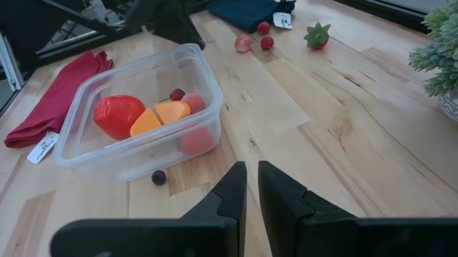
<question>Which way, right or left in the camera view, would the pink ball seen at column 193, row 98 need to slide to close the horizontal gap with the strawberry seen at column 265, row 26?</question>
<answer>right</answer>
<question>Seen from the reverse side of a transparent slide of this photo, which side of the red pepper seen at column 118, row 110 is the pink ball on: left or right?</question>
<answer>left</answer>
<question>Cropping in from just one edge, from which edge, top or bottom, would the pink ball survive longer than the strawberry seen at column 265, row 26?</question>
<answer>top</answer>
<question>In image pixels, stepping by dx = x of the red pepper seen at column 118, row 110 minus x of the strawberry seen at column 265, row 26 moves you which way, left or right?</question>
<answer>left</answer>
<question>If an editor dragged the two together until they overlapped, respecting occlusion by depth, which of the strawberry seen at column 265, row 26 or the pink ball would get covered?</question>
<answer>the strawberry</answer>
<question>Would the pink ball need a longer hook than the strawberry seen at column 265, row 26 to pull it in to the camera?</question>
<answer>no</answer>
